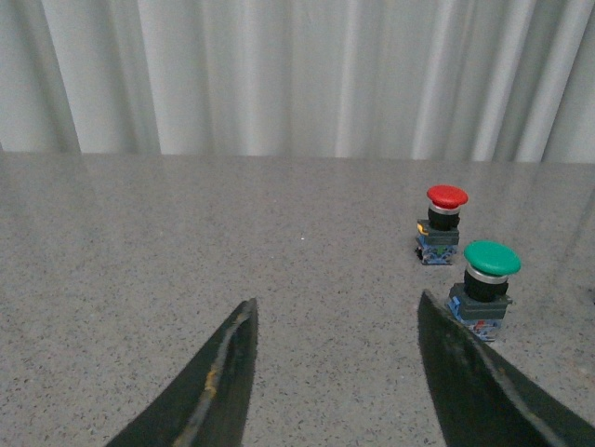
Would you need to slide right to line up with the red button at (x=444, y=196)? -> Yes.
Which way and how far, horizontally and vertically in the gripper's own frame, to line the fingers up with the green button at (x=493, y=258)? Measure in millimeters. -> 133 millimeters to the right, 83 millimeters down.
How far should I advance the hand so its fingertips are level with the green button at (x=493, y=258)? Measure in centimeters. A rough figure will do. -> ~14 centimeters.
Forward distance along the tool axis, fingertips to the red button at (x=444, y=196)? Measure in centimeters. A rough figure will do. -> ~24 centimeters.
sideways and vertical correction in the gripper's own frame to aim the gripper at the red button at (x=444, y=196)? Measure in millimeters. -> 132 millimeters to the right, 80 millimeters down.
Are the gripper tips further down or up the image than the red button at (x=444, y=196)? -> Down.
